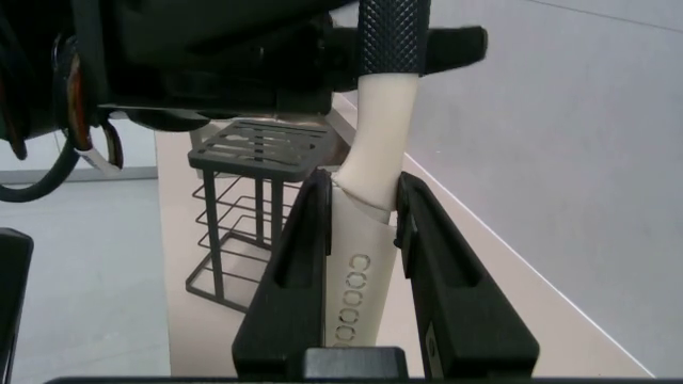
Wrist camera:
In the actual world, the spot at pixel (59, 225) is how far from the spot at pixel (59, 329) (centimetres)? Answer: My estimate is 49.7 centimetres.
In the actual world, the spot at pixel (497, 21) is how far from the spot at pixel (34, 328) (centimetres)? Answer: My estimate is 142.0 centimetres.
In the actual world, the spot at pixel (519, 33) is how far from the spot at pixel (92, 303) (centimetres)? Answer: My estimate is 134.6 centimetres.
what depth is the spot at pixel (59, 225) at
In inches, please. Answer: Around 53.1 inches.
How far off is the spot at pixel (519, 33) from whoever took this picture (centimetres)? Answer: That's 54.7 centimetres.
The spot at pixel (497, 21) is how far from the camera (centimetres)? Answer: The camera is 58.4 centimetres from the spot at pixel (497, 21).
